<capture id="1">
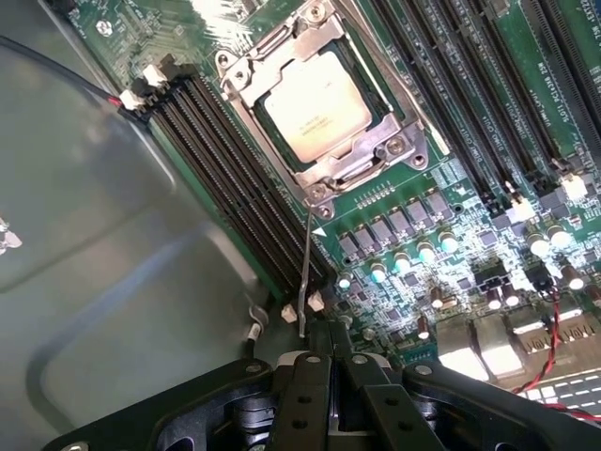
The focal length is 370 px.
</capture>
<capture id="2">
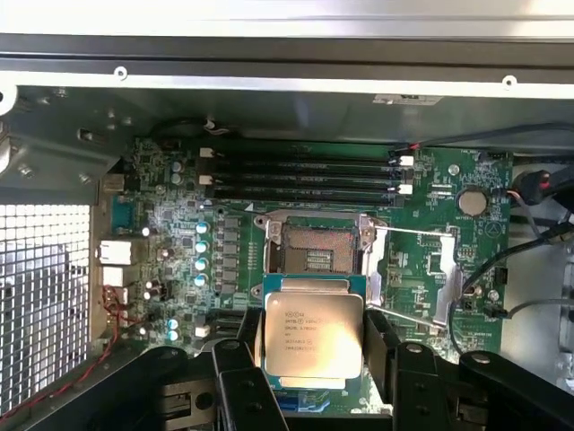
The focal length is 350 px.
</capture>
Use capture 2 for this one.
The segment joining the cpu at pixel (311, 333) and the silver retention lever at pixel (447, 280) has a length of 13 centimetres.
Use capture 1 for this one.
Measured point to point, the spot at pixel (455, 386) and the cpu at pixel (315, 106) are 13 centimetres apart.
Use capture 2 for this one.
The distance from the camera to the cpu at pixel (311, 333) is 14 centimetres.
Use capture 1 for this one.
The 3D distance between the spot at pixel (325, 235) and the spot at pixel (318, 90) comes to 8 centimetres.
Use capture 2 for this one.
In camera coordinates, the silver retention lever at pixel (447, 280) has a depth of 22 centimetres.
